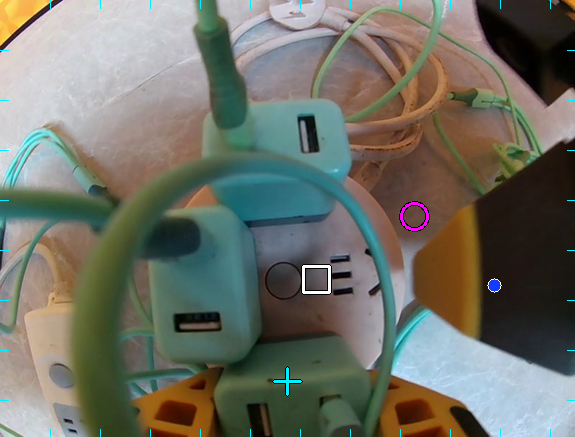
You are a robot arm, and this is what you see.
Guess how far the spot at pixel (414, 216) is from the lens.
15.2 cm

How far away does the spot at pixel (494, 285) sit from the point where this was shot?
6.3 cm

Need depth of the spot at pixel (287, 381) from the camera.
6.4 cm

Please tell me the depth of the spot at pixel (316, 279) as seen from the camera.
11.5 cm

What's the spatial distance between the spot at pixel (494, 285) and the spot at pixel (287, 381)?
5.7 cm

